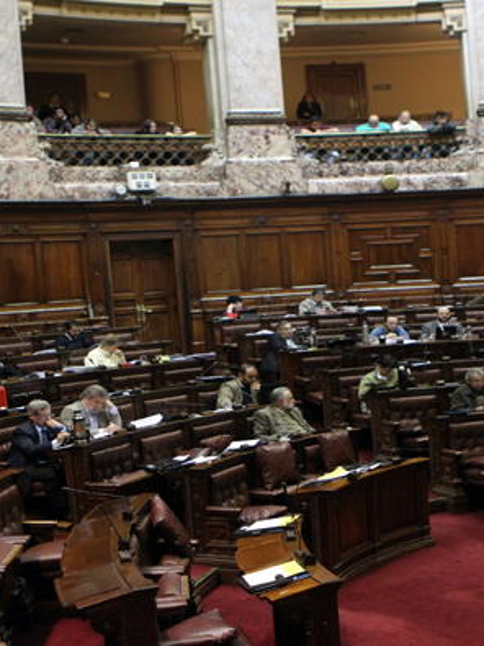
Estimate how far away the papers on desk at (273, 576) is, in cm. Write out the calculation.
Edge pixels: (241, 586), (305, 568)
Physical size ≈ 36.1 cm
Size in the image = √((305 − 241)² + (586 − 568)²) = 66 px
Focal length ≈ 940 px
Distance from the camera = focal length × physical size / size in the image = 940 × 36.1 / 66 = 514.2 cm
